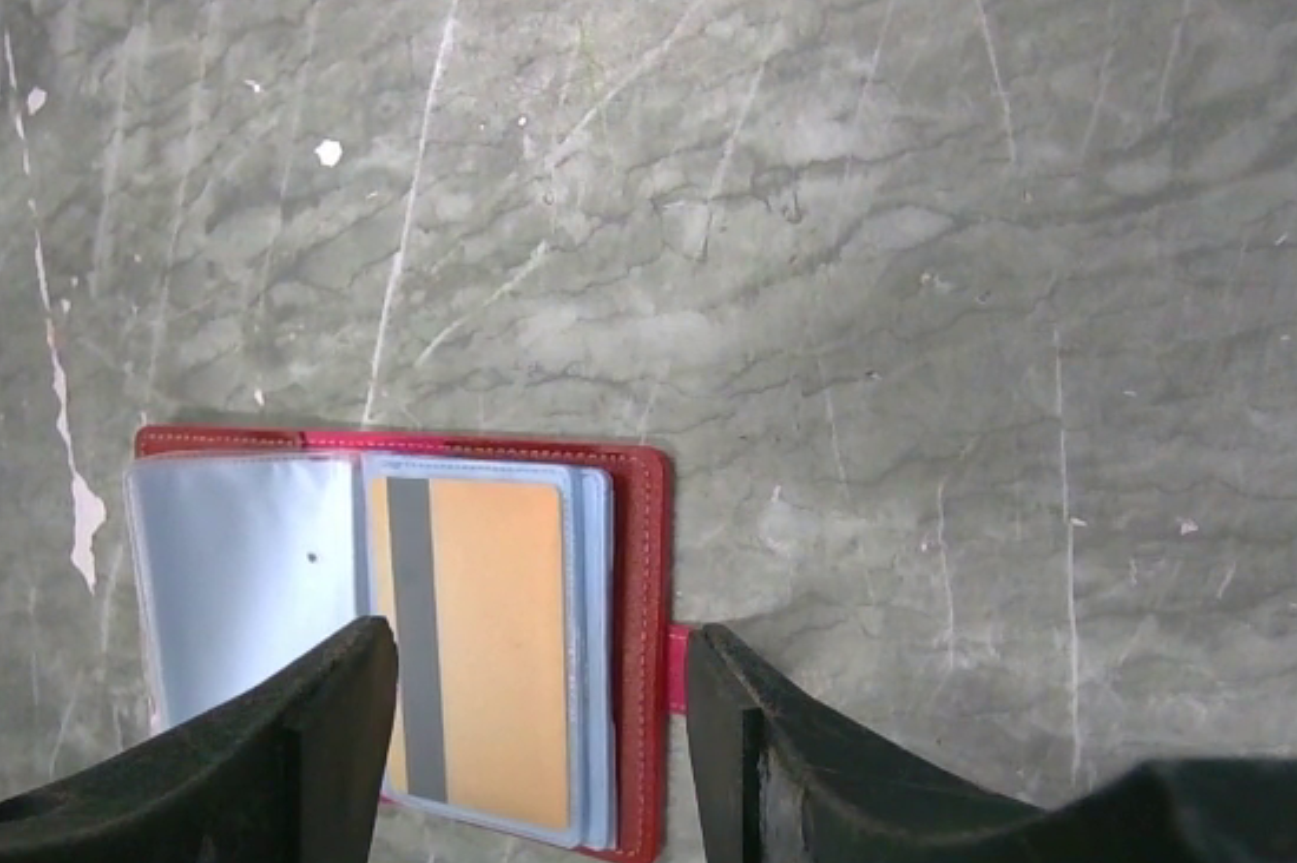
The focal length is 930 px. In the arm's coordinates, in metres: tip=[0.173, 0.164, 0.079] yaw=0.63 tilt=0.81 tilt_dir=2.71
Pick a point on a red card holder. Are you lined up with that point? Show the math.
Red card holder: at (647, 642)
Where the gripper would land, going straight down: (700, 548)
Offset right in the image ~ -0.010 m
Offset up in the image ~ -0.021 m
Image right, in the arm's axes = (cos(yaw), sin(yaw)) = (cos(0.63), sin(0.63)) = (0.808, 0.589)
Image up, in the arm's axes = (-sin(yaw), cos(yaw)) = (-0.589, 0.808)
Move = offset right * image right + offset up * image up = -0.010 * (0.808, 0.589) + (-0.021) * (-0.589, 0.808) = (0.004, -0.023) m
Target = tip + move = (0.173, 0.164) + (0.004, -0.023) = (0.177, 0.141) m
Length of the move = sqrt(0.004**2 + (-0.023)**2) = 0.023 m
Lined up (within 0.02 m)? 0.023 >= 0.02, so no
